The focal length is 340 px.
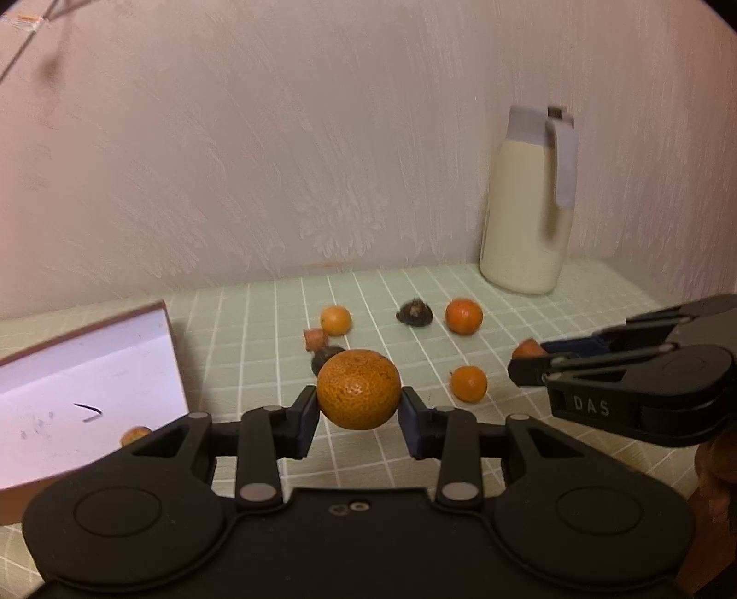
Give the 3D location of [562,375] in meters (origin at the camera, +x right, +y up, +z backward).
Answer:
(0.092, -0.030, -0.136)

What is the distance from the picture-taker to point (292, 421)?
109 mm

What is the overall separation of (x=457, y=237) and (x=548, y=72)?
13.89 inches

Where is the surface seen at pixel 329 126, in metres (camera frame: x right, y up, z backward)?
(-0.044, 0.249, -0.414)

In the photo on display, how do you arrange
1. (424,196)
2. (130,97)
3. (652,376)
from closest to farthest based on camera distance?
(652,376) < (130,97) < (424,196)

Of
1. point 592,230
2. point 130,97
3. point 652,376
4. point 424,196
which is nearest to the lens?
point 652,376

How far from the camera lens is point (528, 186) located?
15.24 inches

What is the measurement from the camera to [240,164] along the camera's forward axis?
41.3 centimetres

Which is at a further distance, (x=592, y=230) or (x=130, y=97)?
(x=592, y=230)

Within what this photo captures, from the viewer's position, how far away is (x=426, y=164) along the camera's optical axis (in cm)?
47.0

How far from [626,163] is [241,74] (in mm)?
758

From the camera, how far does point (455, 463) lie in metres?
0.072

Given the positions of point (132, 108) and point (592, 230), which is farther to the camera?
point (592, 230)

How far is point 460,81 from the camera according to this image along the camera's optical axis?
0.409 meters

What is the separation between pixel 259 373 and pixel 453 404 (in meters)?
0.186

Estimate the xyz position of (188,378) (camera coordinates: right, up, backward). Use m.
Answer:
(-0.176, -0.068, -0.312)

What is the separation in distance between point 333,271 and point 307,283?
0.064 meters

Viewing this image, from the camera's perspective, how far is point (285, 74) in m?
0.362

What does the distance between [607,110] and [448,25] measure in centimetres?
37.5

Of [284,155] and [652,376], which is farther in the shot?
[284,155]

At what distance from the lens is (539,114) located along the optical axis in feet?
1.125

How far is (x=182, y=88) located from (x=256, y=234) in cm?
24.2

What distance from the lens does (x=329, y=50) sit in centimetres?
35.5
